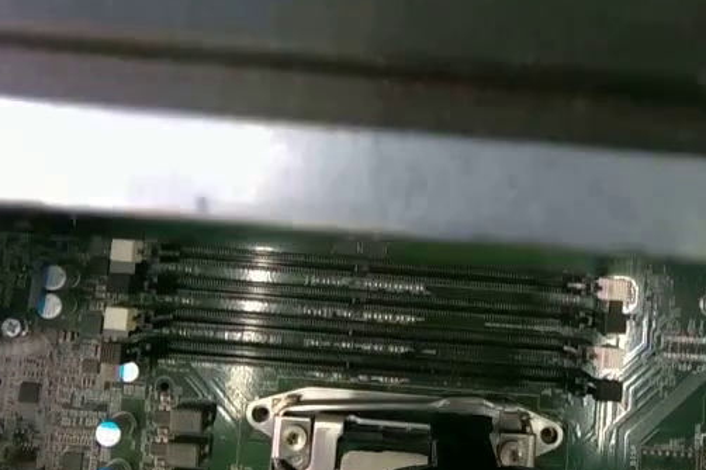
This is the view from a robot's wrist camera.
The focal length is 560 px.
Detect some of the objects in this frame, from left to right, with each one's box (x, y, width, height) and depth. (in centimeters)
- cylindrical capacitor: [37, 293, 39, 28]; 17.1 cm
- cylindrical capacitor: [42, 263, 38, 28]; 17.3 cm
- cylindrical capacitor: [96, 411, 40, 36]; 17.7 cm
- black memory slot: [156, 325, 411, 44]; 18.0 cm
- black memory slot: [156, 308, 436, 42]; 18.0 cm
- black memory slot: [158, 290, 434, 39]; 17.8 cm
- black memory slot: [160, 245, 426, 46]; 18.1 cm

